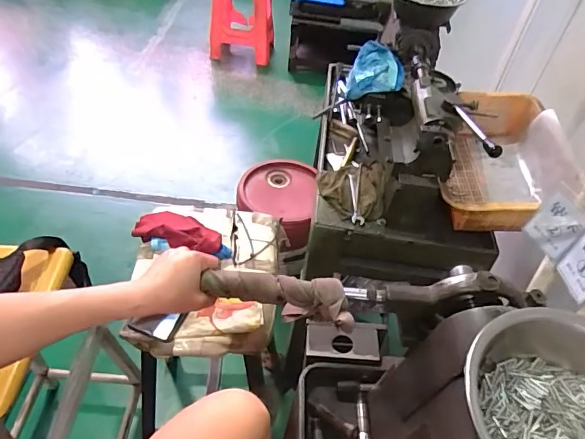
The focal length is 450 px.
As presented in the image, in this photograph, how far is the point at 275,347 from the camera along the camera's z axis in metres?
1.42

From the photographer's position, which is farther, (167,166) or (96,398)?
(167,166)

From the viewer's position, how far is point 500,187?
1043 millimetres

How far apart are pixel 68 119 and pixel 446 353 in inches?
96.27

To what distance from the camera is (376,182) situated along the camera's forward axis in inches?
37.85

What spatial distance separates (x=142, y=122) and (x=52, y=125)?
44.5cm

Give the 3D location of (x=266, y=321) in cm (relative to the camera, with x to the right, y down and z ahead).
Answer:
(-4.4, 17.3, 75.7)

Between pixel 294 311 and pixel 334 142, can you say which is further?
pixel 334 142

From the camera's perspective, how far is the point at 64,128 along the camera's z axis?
2329 mm

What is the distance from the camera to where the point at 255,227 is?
0.91 metres

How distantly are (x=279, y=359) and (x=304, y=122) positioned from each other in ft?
4.24

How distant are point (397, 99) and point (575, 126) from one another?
1.746 feet

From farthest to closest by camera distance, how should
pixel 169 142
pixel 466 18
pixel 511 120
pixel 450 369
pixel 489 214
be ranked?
pixel 169 142 > pixel 466 18 > pixel 511 120 > pixel 489 214 > pixel 450 369

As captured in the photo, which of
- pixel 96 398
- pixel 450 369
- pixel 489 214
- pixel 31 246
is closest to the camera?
pixel 450 369

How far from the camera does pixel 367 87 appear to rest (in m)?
0.95

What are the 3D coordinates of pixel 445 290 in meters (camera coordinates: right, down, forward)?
(0.174, 0.081, 0.508)

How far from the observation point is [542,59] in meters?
1.39

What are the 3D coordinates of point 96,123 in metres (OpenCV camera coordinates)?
(-1.053, -0.513, 2.406)

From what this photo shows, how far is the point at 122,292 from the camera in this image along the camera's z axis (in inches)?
18.51

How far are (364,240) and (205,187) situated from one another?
125.0 cm

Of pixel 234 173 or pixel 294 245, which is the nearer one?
pixel 294 245

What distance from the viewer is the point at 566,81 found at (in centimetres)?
135.1

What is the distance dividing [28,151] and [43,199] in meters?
0.44
